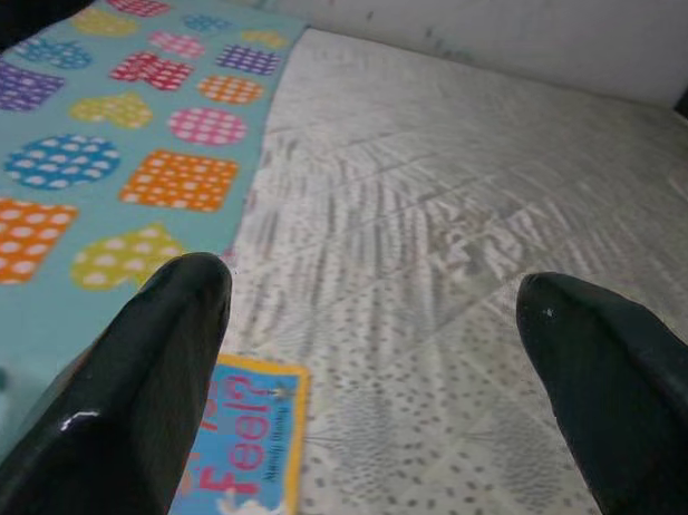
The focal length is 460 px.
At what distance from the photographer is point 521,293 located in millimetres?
102

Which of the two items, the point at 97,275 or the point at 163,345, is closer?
the point at 163,345

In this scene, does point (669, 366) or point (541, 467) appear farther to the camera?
point (541, 467)

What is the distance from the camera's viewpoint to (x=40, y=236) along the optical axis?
503 mm

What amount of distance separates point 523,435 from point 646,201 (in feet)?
2.283

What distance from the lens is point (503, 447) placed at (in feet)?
1.363

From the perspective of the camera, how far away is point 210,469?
34.3 cm

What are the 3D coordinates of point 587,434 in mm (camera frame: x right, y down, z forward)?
(42, 31, 78)

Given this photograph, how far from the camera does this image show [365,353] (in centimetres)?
46.7

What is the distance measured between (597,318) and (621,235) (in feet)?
2.675

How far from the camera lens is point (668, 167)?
106.1 centimetres

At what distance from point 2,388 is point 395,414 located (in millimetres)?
319

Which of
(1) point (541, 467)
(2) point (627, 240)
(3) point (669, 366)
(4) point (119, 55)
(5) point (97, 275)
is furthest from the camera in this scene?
(4) point (119, 55)

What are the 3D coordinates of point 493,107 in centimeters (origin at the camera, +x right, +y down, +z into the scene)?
(37.5, -37.3, 112.1)

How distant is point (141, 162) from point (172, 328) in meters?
0.650

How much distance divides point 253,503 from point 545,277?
314mm

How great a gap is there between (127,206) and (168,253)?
0.104 meters

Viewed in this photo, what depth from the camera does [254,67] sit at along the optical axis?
0.986 meters

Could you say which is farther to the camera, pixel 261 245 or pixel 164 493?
pixel 261 245

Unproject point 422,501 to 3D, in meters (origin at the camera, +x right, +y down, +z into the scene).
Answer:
(0.064, 0.199, 0.366)

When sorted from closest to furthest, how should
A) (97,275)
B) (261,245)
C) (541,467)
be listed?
(541,467) → (97,275) → (261,245)

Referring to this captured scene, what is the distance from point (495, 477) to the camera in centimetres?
39.2

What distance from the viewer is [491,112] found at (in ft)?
3.576
